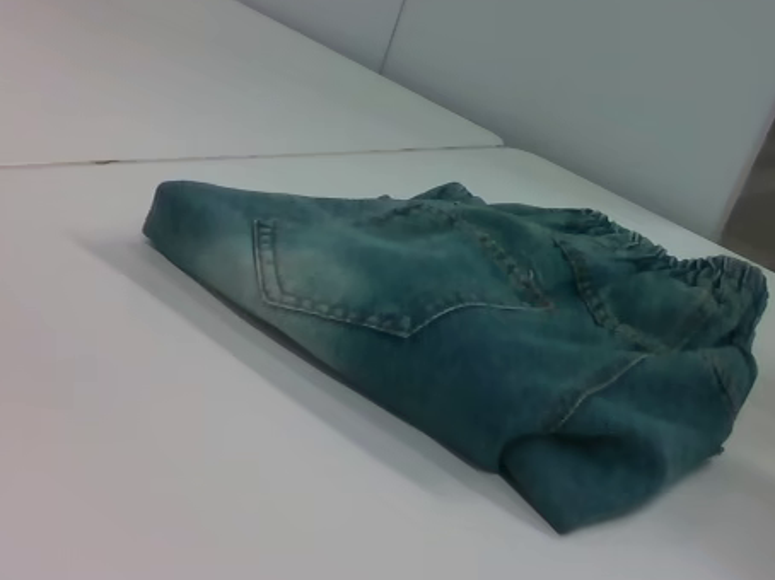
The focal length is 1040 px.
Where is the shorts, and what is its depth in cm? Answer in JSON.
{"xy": [478, 328], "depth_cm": 42.7}
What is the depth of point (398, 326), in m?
0.430
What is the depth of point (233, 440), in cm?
37.4
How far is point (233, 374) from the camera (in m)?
0.417
